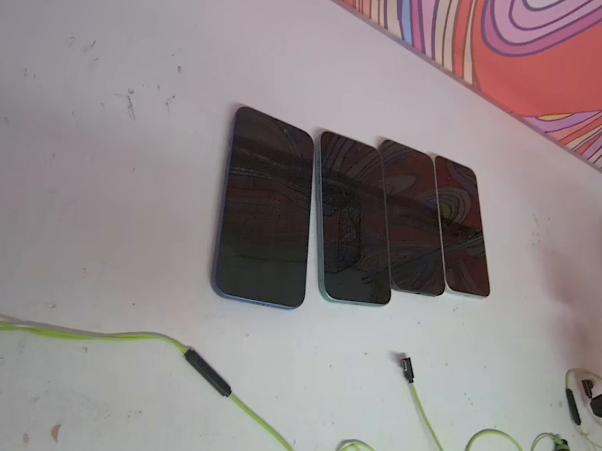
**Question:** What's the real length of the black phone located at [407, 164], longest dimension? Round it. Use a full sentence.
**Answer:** Lengthwise, the black phone located at [407, 164] comes in at around 0.15m.

